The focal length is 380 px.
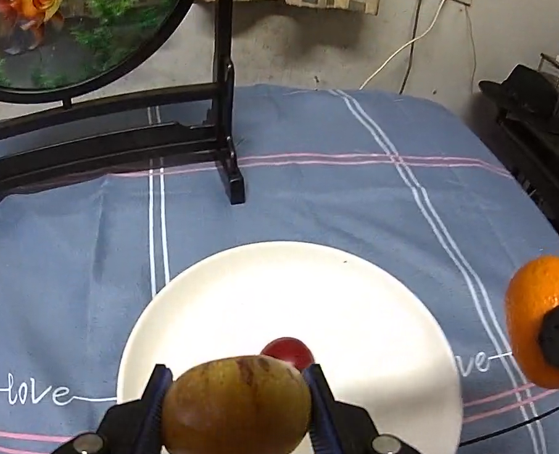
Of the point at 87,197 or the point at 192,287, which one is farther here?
the point at 87,197

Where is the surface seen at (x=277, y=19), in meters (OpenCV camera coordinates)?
(0.009, -0.579, 0.944)

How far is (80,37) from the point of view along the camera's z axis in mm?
301

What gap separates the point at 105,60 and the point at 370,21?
0.91 m

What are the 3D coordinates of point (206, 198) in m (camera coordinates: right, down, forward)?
(-0.081, -0.033, 0.421)

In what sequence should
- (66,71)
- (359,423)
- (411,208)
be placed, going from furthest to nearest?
1. (411,208)
2. (66,71)
3. (359,423)

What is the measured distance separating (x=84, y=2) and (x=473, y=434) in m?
0.52

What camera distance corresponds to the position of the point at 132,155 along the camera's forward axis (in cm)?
41.1

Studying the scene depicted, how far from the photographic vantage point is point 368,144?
50.7 cm

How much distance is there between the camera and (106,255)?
33.8cm

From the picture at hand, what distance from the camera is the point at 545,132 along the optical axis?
91.7 cm

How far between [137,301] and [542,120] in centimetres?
123.6

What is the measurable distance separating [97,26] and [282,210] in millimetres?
276

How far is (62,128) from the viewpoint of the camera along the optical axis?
48.8 centimetres

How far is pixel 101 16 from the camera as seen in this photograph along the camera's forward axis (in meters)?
0.30

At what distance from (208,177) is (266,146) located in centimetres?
9.1

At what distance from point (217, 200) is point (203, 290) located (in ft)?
0.48

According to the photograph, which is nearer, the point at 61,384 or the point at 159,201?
the point at 61,384

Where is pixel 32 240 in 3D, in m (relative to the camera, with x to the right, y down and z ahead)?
(-0.259, 0.008, 0.339)

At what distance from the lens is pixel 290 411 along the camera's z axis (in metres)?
0.09

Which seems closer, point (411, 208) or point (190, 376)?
point (190, 376)

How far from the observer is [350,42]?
1028 millimetres

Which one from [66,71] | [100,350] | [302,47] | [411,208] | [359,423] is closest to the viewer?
[359,423]
